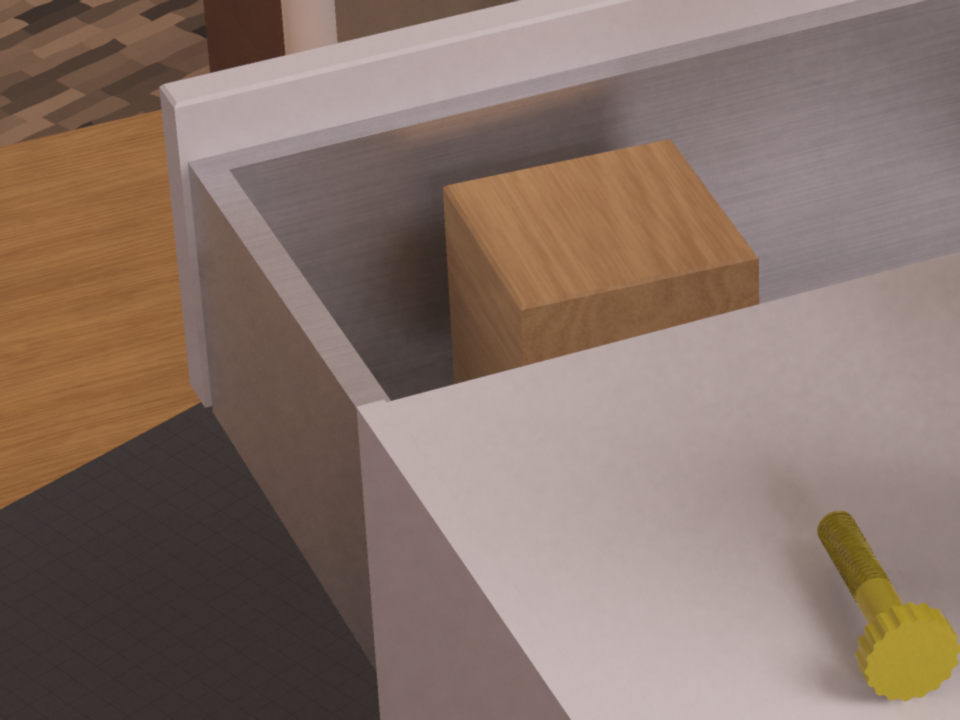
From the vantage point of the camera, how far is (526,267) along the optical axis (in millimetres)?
974

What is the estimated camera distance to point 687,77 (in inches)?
40.76

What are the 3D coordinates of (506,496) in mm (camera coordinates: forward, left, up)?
(833, -5, -28)

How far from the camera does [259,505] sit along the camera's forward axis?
4.469 ft

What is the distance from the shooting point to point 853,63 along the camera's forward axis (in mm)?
1053

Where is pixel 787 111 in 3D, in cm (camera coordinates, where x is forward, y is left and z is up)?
(105.3, -8.0, 6.5)

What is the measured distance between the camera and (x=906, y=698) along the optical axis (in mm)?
771

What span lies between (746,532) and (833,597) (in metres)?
0.028

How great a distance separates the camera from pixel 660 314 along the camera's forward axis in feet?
3.195

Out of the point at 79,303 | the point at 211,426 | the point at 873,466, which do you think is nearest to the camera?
the point at 873,466

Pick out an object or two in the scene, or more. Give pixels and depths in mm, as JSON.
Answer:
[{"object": "bolt", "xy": [894, 629], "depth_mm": 761}]

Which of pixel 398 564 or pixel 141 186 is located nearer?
pixel 398 564

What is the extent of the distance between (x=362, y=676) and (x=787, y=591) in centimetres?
49.3

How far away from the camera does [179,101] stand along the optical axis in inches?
39.06

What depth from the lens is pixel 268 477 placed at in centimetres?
100.3

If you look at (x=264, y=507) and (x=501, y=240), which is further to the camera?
(x=264, y=507)

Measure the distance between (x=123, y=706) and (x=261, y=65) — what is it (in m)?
0.331

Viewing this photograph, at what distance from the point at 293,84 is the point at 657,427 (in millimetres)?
190
